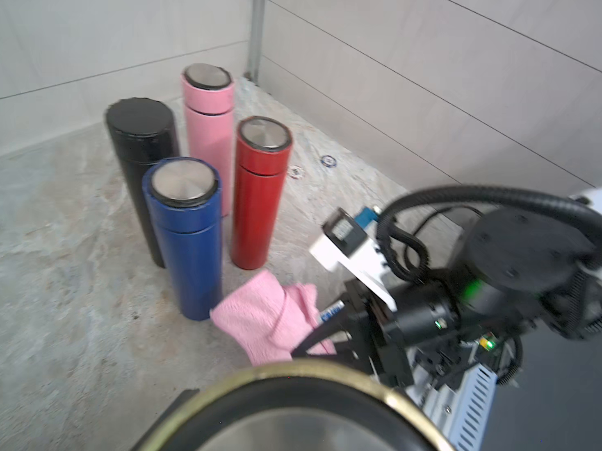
Determine the physical width of the pink cloth at (267, 315).
About 8.8 centimetres.
Which of the two, the thermos lid at (210, 78) or the pink cloth at (267, 315), is further from the camera?
The thermos lid.
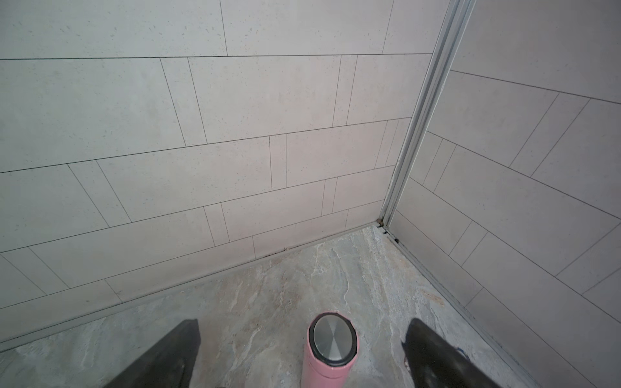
Determine the physical width of the thermos lid.
About 5.7 centimetres.
